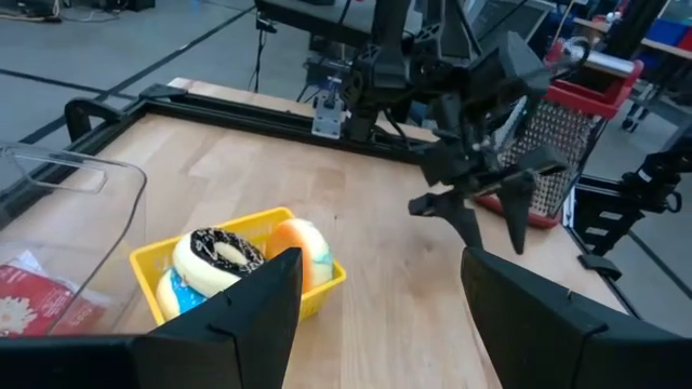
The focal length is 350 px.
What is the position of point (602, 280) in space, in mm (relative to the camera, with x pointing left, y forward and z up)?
(-355, 485, -114)

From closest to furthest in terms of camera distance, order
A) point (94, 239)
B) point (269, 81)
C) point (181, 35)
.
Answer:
point (94, 239), point (269, 81), point (181, 35)

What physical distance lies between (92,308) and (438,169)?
1.112 feet

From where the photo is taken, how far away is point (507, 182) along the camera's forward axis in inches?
14.30

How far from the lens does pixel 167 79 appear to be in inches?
100.63

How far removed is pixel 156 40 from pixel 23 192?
11.538 ft

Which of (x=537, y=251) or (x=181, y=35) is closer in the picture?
(x=537, y=251)

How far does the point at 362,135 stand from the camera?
615 mm

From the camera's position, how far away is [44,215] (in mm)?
361

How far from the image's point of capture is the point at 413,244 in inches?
18.05

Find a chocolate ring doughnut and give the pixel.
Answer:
[225,251]

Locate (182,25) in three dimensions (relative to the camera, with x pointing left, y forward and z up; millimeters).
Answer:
(1789, 3728, 1865)

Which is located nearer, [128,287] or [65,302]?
[65,302]

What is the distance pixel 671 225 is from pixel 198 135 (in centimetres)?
324.0

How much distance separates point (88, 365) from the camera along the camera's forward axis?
1.43 inches

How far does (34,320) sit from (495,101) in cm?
43.8

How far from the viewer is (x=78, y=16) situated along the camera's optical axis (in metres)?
3.259

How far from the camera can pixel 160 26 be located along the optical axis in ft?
11.608
